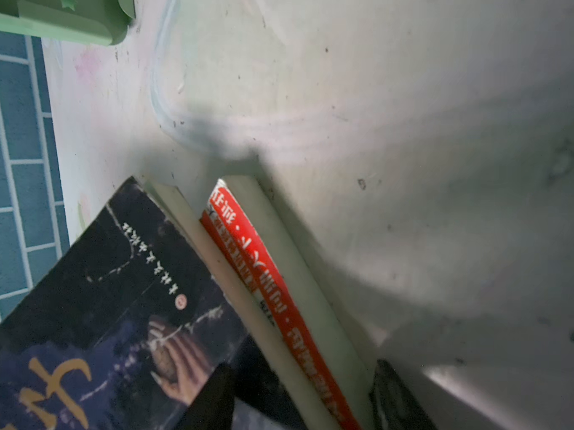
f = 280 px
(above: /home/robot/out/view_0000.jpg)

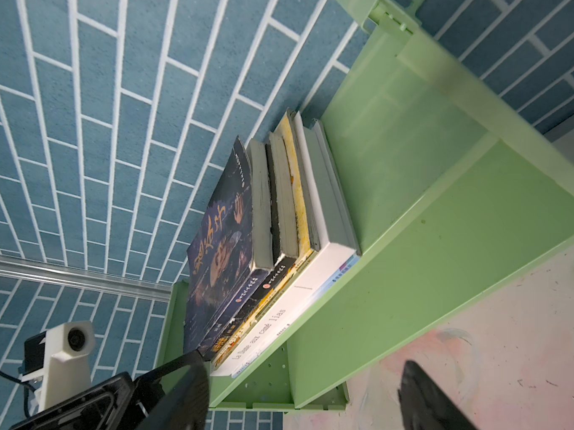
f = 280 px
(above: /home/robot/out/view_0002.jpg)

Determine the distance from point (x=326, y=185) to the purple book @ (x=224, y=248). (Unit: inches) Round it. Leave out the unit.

5

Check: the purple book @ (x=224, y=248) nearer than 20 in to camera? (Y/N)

Y

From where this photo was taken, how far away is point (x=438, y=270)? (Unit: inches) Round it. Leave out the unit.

13

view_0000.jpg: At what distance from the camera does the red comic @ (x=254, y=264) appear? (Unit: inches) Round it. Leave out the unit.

4

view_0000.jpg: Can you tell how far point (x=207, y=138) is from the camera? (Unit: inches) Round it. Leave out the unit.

6

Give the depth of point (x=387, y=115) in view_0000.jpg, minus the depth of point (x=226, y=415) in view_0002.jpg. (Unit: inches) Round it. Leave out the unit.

-26

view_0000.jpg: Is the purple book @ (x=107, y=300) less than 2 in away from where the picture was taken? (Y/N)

N

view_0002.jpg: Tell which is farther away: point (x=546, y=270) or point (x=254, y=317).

point (x=546, y=270)

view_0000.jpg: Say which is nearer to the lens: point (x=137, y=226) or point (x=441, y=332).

point (x=441, y=332)

